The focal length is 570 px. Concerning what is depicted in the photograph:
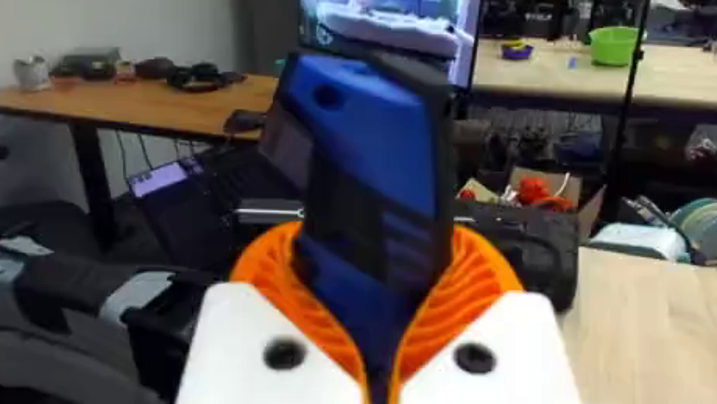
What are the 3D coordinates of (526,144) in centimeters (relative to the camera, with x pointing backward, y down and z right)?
(-293.6, -29.9, 86.4)

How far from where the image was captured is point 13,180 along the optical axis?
2307mm

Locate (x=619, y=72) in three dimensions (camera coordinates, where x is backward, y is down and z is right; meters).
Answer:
(-2.207, -0.505, 1.015)

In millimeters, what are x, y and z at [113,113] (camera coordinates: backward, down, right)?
(-1781, -279, -767)

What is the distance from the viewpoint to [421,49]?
1.505 m

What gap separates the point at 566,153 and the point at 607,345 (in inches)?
90.62

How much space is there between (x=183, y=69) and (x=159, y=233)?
1314 millimetres

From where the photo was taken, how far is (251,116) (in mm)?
1661

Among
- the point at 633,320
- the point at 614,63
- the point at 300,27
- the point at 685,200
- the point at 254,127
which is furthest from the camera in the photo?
the point at 614,63

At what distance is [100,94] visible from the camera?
1.959m

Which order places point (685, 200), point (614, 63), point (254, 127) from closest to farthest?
point (254, 127), point (685, 200), point (614, 63)

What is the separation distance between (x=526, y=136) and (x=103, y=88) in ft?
6.656

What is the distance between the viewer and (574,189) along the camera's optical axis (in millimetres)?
1197

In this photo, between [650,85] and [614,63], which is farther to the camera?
[614,63]

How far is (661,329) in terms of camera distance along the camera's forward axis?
67.7 centimetres

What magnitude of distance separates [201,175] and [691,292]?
2.764ft

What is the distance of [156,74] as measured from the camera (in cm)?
211.7

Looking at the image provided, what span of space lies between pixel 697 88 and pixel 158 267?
2.111m

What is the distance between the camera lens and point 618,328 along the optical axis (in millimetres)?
680

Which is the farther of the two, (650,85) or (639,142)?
(639,142)

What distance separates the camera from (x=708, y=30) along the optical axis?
18.411ft

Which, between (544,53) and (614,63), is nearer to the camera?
(614,63)

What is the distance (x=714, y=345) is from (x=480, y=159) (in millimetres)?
2182
